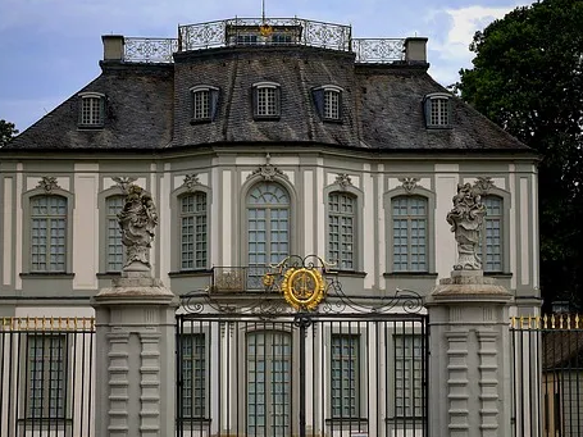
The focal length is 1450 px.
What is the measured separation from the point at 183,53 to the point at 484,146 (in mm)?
8542

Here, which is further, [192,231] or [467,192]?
[192,231]

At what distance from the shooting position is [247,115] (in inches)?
1471

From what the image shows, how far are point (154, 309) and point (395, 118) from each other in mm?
22594

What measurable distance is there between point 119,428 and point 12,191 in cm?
2194

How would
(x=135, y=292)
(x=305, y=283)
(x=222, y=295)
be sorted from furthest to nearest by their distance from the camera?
(x=222, y=295) → (x=305, y=283) → (x=135, y=292)

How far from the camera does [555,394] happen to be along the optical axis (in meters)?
20.8

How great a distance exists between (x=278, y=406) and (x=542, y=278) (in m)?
18.2

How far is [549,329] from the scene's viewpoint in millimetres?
17019

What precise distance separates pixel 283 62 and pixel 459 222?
2174cm

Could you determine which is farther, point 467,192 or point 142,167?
point 142,167

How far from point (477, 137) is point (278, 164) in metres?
5.56

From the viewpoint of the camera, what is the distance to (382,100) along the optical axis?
39215 mm

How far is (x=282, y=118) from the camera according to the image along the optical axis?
3730cm

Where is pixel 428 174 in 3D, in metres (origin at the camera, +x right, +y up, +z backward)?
(3.56, 1.13, -37.71)

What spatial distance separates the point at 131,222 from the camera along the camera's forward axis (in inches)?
691

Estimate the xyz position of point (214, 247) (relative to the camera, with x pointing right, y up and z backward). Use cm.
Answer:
(-192, -74, -3628)

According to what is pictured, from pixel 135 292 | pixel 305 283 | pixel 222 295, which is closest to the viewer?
pixel 135 292

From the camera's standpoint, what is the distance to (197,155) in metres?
37.1

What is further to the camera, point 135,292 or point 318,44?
point 318,44

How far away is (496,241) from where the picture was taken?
37.8m

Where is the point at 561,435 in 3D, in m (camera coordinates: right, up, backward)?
(3.24, -2.59, -17.32)

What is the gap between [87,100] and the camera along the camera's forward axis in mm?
38544
